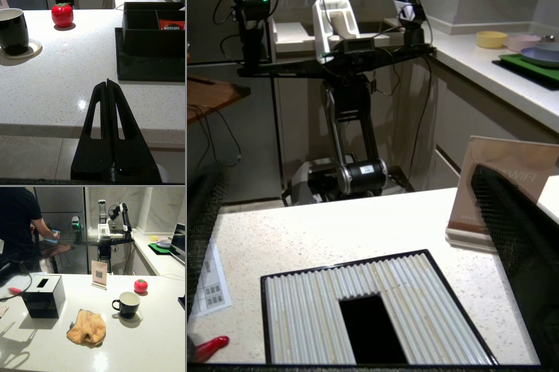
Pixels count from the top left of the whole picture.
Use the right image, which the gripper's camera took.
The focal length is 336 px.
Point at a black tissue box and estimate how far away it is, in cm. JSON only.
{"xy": [373, 310], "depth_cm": 21.9}
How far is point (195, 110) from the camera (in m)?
1.043
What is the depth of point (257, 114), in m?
1.796
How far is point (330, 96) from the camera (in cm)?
131.9
